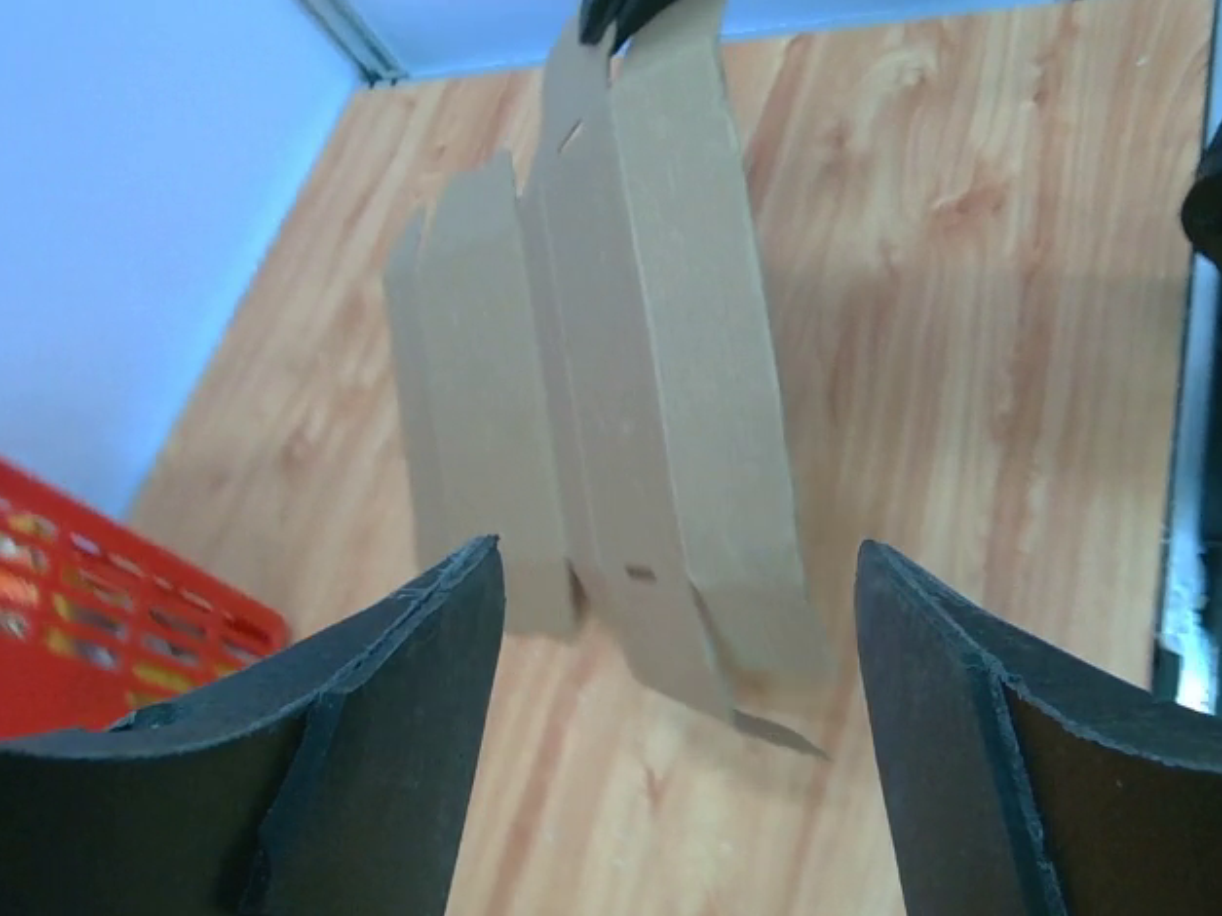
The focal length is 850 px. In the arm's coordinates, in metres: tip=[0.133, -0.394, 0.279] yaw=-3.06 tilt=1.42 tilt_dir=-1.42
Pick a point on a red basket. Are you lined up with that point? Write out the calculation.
Red basket: at (30, 622)
Going straight down, the gripper lands at: (927, 781)
Gap right in the image ~ -0.350 m
Gap up in the image ~ 0.060 m
Image right, in the arm's axes = (cos(yaw), sin(yaw)) = (cos(-3.06), sin(-3.06)) = (-0.997, -0.082)
Image up, in the arm's axes = (-sin(yaw), cos(yaw)) = (0.082, -0.997)
Move = gap right * image right + gap up * image up = -0.350 * (-0.997, -0.082) + 0.060 * (0.082, -0.997) = (0.354, -0.031) m
New position = tip + move = (0.133, -0.394) + (0.354, -0.031) = (0.487, -0.425) m
Length of the move = sqrt(0.354**2 + (-0.031)**2) = 0.355 m
Lined up (within 0.02 m)? 0.355 >= 0.02, so no
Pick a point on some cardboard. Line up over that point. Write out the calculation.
Cardboard: at (638, 324)
Going straight down, the gripper lands at: (927, 781)
Gap right in the image ~ -0.057 m
Gap up in the image ~ 0.137 m
Image right, in the arm's axes = (cos(yaw), sin(yaw)) = (cos(-3.06), sin(-3.06)) = (-0.997, -0.082)
Image up, in the arm's axes = (-sin(yaw), cos(yaw)) = (0.082, -0.997)
Move = gap right * image right + gap up * image up = -0.057 * (-0.997, -0.082) + 0.137 * (0.082, -0.997) = (0.068, -0.132) m
New position = tip + move = (0.133, -0.394) + (0.068, -0.132) = (0.201, -0.526) m
Length of the move = sqrt(0.068**2 + (-0.132)**2) = 0.148 m
Already lined up (within 0.02 m)? 0.148 >= 0.02, so no
